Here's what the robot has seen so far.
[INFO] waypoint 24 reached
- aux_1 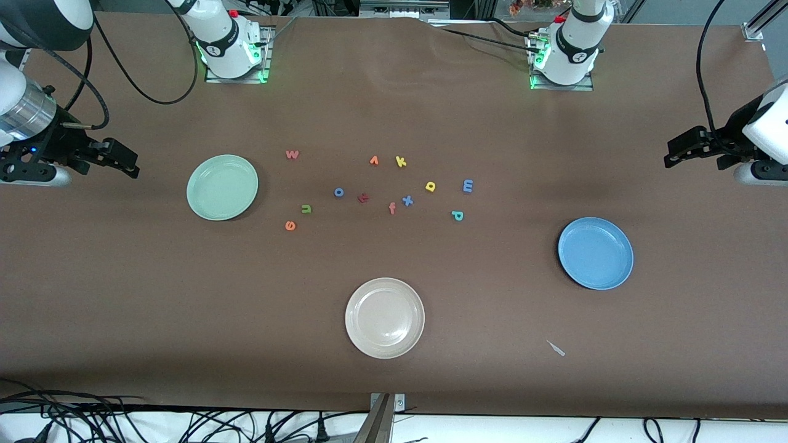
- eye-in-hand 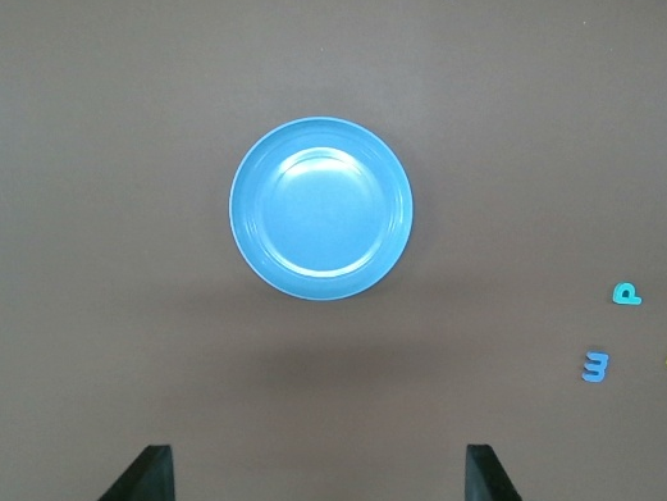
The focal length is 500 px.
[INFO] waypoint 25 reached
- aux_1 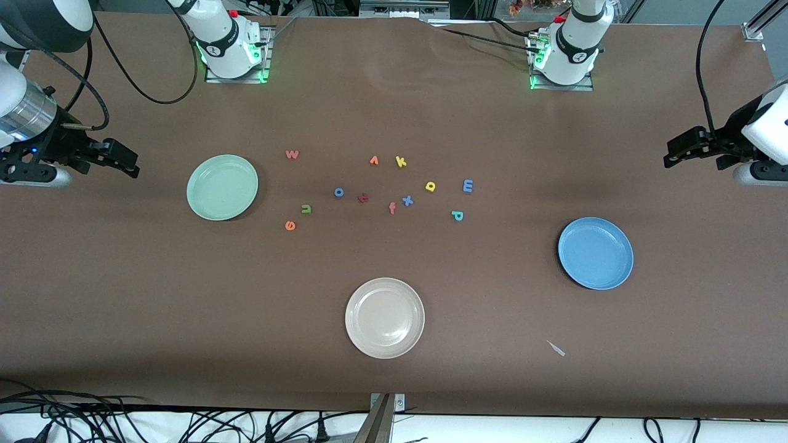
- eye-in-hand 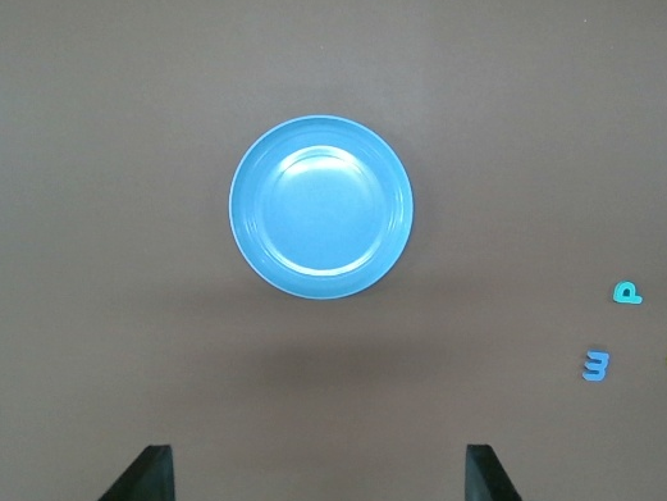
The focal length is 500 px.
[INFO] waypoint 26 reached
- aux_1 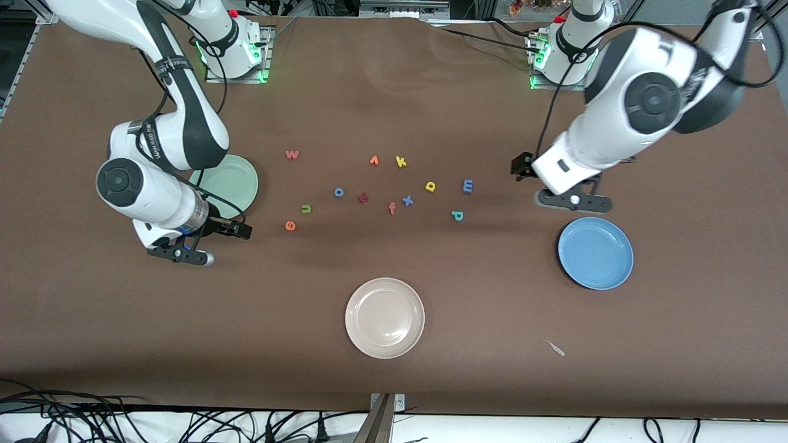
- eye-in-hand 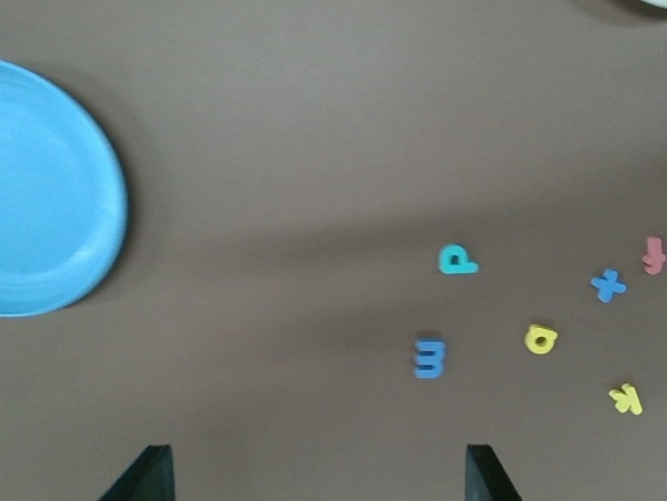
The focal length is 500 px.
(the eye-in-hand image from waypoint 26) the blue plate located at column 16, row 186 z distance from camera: 0.406 meters
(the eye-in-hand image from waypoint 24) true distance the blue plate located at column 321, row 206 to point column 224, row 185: 0.111 meters
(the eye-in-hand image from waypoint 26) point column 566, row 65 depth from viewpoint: 0.401 meters
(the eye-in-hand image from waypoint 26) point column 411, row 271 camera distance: 0.436 meters
